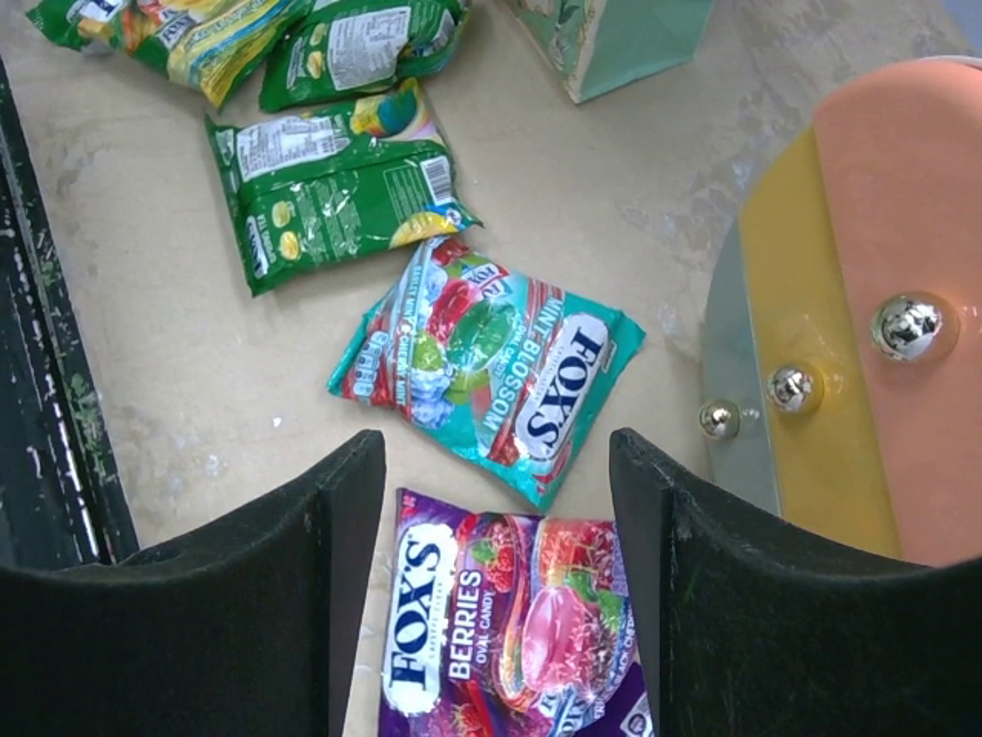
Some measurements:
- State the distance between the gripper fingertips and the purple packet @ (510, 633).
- 0.200 m
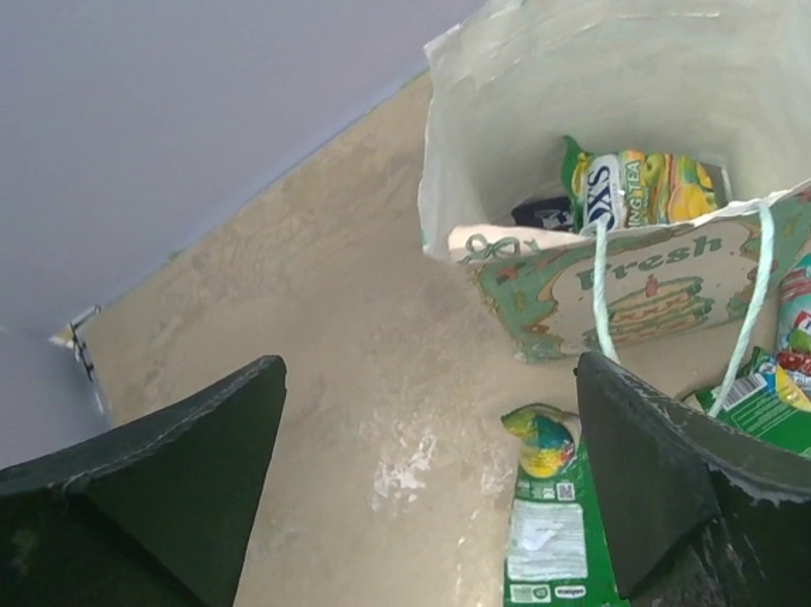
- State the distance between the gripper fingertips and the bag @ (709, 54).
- 0.304 m
